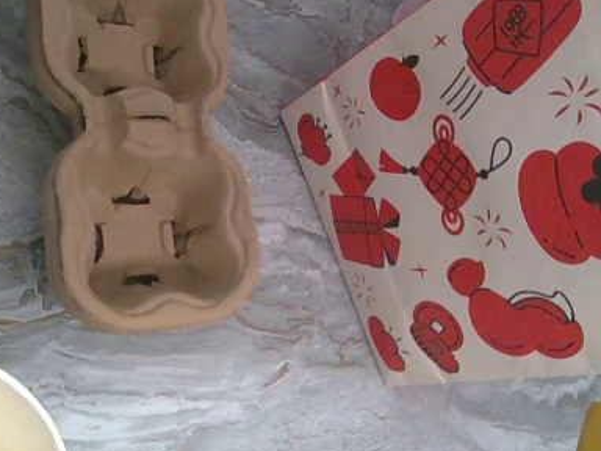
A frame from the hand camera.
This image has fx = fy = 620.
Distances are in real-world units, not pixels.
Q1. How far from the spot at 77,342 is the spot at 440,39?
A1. 24.9 cm.

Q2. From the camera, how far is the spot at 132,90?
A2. 31.3 cm.

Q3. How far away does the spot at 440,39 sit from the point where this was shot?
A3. 31.8 cm.

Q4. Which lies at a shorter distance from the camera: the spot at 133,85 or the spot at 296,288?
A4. The spot at 133,85.

